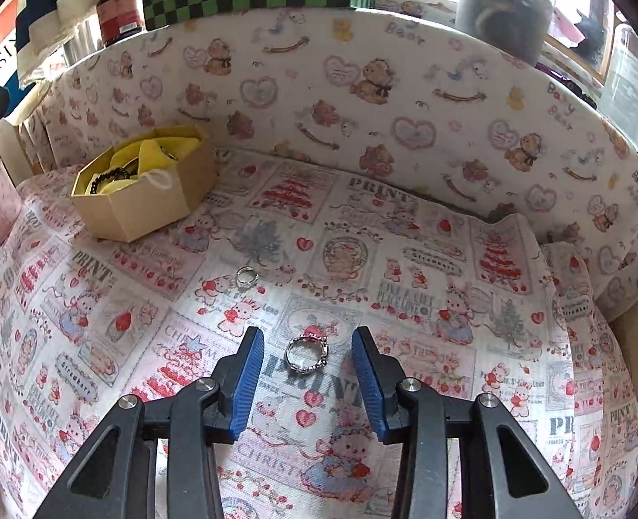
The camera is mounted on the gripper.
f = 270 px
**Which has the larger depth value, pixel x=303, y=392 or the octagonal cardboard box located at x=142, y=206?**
the octagonal cardboard box located at x=142, y=206

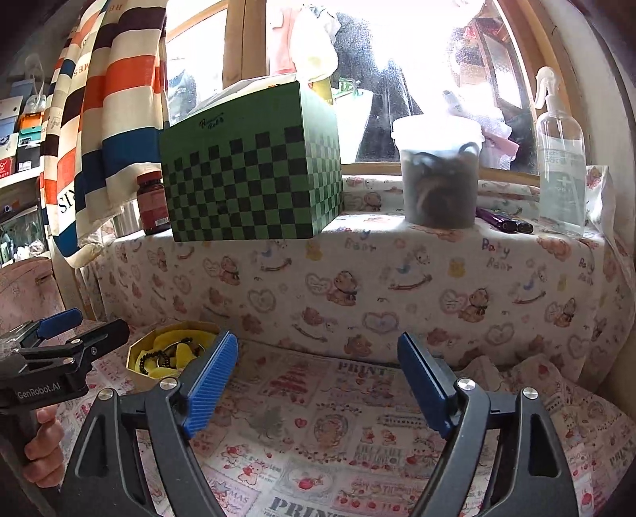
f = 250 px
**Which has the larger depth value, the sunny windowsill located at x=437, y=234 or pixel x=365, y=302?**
pixel x=365, y=302

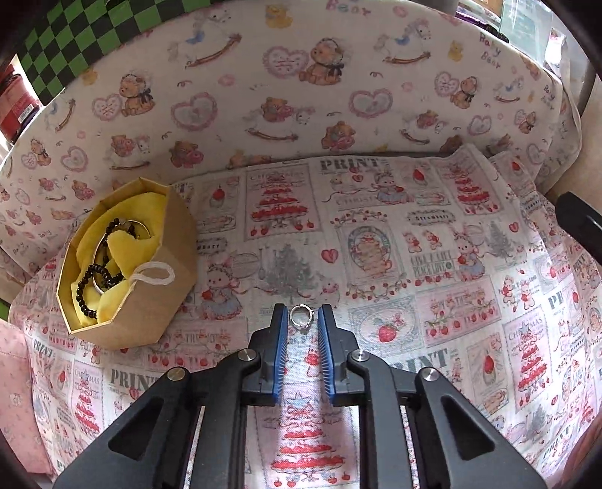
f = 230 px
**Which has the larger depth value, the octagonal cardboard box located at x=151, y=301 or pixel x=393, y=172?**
pixel x=393, y=172

